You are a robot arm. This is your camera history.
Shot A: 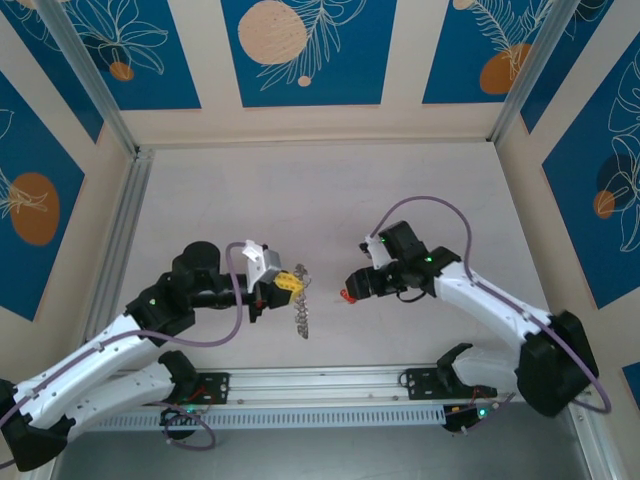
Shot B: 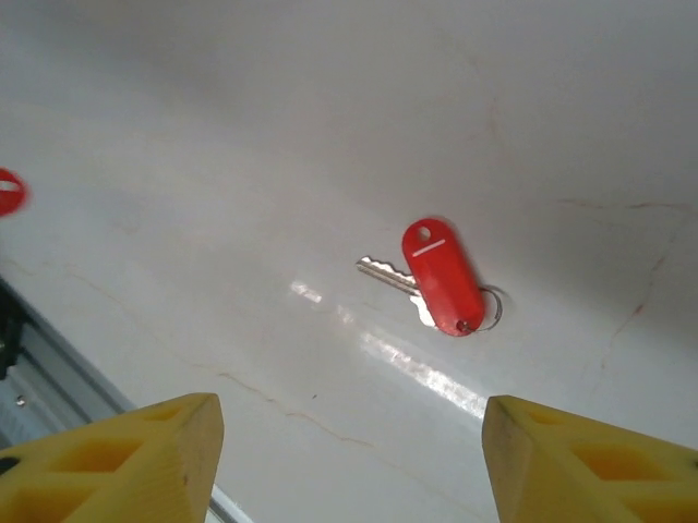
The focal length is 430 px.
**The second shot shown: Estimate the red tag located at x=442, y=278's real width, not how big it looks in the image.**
Just about 2 cm.

